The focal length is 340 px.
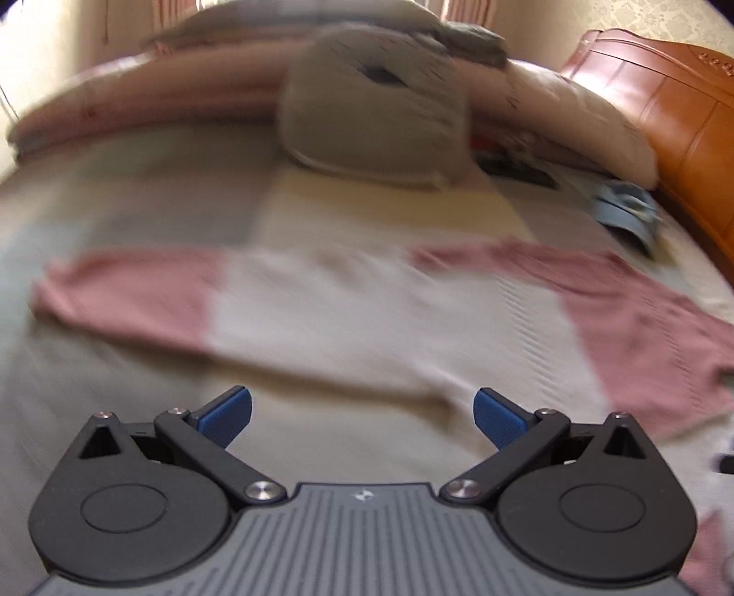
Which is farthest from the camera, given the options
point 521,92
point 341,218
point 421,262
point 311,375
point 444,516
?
point 521,92

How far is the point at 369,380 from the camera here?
238mm

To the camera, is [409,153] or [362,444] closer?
[362,444]

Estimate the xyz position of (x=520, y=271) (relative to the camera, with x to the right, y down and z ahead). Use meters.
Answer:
(0.174, -0.043, 0.347)

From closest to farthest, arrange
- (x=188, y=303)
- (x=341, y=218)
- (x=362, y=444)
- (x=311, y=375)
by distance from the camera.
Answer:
1. (x=362, y=444)
2. (x=311, y=375)
3. (x=188, y=303)
4. (x=341, y=218)

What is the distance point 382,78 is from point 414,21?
0.238 m

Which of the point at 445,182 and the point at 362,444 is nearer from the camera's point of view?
the point at 362,444

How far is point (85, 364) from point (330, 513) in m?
0.269

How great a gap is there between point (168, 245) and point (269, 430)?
0.238 metres

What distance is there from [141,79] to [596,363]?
933 mm

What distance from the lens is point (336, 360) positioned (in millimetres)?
247

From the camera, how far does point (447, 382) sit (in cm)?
23.3

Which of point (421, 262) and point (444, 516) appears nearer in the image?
point (444, 516)

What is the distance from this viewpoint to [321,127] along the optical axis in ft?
1.423

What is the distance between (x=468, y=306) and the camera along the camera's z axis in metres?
0.298

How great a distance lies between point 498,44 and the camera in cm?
53.3

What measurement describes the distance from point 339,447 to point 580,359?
228 mm

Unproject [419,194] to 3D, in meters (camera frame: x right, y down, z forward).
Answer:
(0.077, -0.159, 0.449)

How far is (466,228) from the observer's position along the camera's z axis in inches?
15.85

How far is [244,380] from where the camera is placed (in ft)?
0.733

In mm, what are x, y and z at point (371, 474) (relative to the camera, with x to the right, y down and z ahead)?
(5, 100, 190)

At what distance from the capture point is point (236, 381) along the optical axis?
0.728 ft

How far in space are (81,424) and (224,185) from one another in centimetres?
34.8
